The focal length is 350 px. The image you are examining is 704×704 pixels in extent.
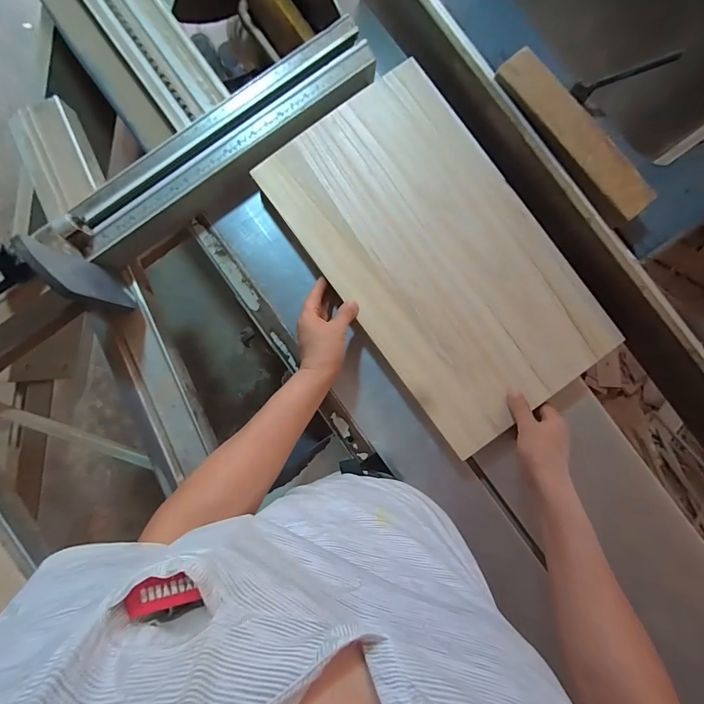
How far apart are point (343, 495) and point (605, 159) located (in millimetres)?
576

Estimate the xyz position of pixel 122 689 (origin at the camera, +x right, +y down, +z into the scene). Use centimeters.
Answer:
(-12.1, 17.8, 18.3)

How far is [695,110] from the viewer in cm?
57.9

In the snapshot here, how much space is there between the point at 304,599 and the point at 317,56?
0.693m

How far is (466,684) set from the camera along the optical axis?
0.655 ft

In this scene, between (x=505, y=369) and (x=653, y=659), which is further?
(x=505, y=369)

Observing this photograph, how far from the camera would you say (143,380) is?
0.606 metres

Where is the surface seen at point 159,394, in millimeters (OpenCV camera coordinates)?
(-336, 74, 606)

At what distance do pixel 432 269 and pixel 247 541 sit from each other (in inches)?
17.22

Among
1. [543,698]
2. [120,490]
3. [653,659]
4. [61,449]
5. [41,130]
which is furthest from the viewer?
[120,490]

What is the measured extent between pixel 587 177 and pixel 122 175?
27.33 inches

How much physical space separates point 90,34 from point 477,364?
986mm

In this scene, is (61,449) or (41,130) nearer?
(41,130)

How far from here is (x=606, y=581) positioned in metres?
0.390

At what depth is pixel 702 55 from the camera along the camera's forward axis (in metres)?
0.571

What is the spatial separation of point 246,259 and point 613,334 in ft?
1.982

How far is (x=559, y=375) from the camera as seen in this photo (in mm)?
534

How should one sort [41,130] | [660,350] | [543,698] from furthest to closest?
[41,130] > [660,350] > [543,698]

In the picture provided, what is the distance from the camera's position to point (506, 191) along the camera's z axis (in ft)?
1.762

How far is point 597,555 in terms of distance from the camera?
405 millimetres

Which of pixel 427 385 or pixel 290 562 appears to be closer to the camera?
pixel 290 562

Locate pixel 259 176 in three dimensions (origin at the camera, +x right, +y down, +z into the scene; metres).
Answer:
(-0.145, -0.277, 0.547)

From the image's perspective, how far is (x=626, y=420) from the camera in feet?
4.398
